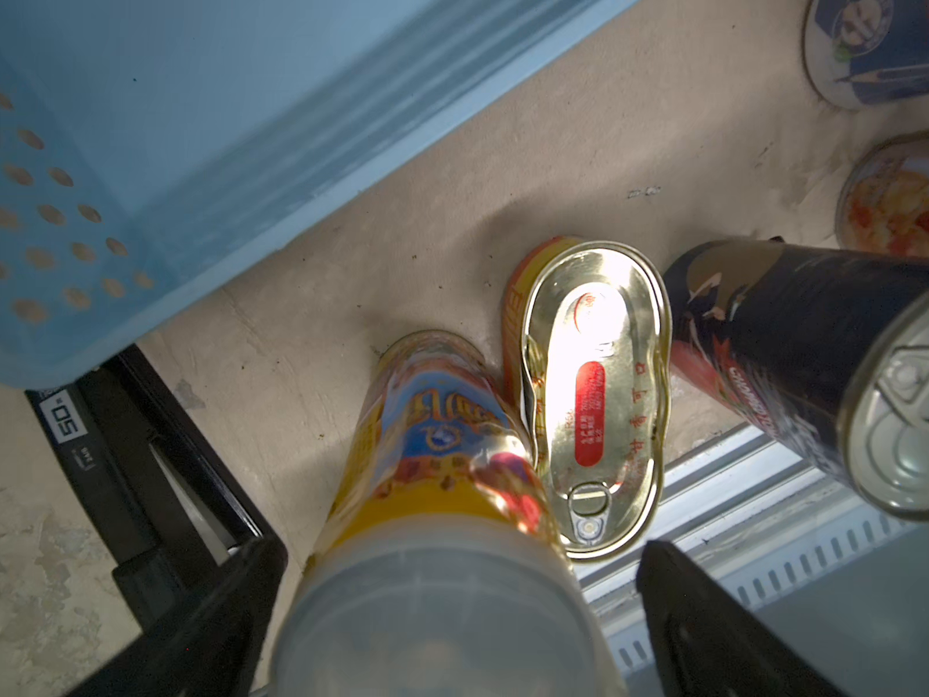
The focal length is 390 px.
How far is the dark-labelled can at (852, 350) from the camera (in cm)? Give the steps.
Real size: about 6.6 cm
Edges: (841, 480), (862, 253)
Apparent size = sqrt((862 - 841)^2 + (480 - 253)^2) = 228 px
Distance = focal length * real size / apparent size = 390 * 6.6 / 228 = 11.3 cm
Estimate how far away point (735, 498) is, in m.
0.244
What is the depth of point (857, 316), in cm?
11.2
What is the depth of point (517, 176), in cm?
18.3
